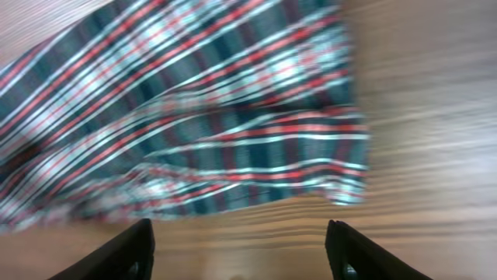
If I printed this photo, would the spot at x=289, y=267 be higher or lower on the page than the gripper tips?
lower
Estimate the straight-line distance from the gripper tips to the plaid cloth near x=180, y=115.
17.3 cm
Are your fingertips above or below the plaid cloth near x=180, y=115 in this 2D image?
below
